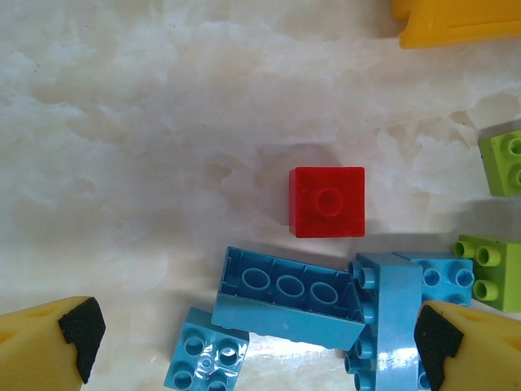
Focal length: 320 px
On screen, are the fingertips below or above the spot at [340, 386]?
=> Above.
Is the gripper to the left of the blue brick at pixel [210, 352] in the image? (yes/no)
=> No.
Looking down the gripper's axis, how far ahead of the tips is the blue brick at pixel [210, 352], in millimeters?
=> 31
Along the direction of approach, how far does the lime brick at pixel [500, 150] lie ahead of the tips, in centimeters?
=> 9
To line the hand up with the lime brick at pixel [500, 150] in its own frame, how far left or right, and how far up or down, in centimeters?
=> right 13, then up 2
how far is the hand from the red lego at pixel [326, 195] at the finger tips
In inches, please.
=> 3
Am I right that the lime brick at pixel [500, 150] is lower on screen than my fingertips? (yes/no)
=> No.
